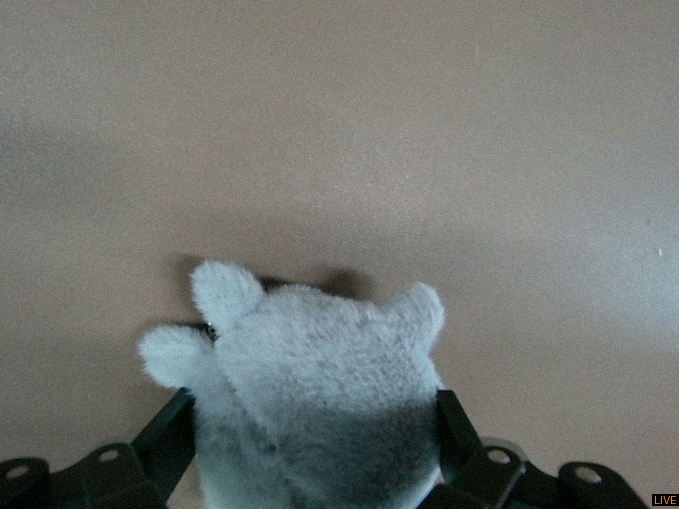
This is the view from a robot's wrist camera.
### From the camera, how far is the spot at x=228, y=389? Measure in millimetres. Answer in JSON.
{"result_mm": 135}

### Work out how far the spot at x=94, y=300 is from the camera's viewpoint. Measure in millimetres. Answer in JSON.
{"result_mm": 145}

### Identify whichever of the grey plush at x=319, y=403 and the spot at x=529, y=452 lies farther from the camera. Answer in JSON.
{"result": "spot at x=529, y=452"}

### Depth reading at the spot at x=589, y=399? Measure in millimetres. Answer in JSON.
{"result_mm": 239}

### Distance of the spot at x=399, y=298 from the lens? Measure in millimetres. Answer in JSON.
{"result_mm": 149}

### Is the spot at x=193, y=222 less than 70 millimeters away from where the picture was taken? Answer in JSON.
{"result": false}

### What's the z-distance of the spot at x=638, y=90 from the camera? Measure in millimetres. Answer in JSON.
{"result_mm": 209}

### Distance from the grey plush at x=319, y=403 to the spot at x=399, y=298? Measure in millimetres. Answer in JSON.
{"result_mm": 46}

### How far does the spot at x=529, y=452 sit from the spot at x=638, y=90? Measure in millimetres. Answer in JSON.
{"result_mm": 202}

